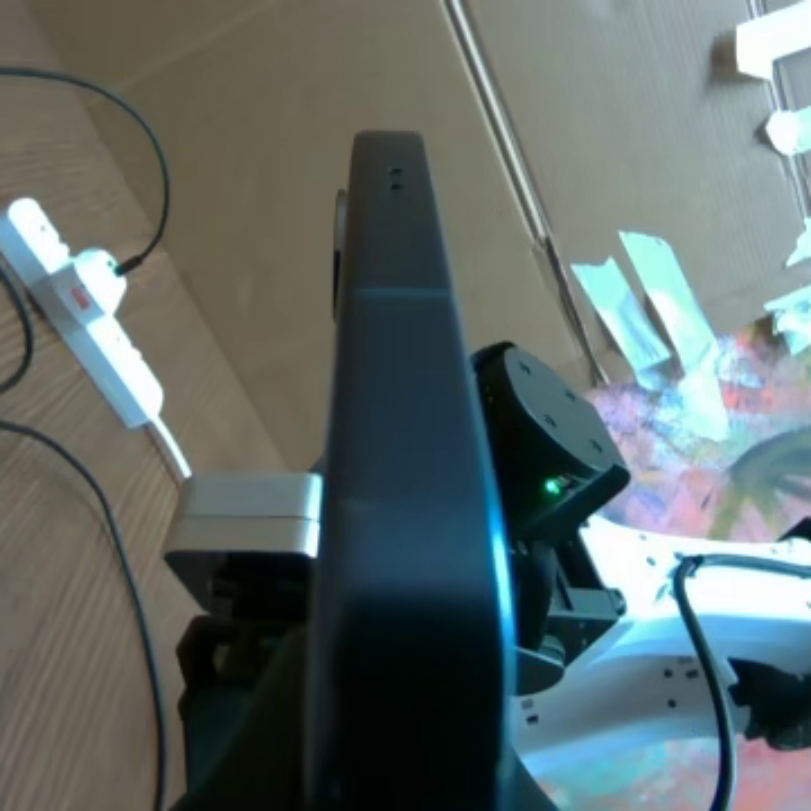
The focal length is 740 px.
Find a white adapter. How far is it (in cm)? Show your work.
Pixel: (77, 284)
Opposite edges: (18, 201), (160, 401)
Size in pixels = √((160 - 18)² + (401 - 201)²) = 245 px
Actual size ≈ 20.0 cm
Depth = focal length × actual size / size in pixels = 740 × 20.0 / 245 = 60.4 cm
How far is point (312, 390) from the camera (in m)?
0.993
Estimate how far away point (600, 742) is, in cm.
44.7
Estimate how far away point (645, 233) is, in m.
0.912
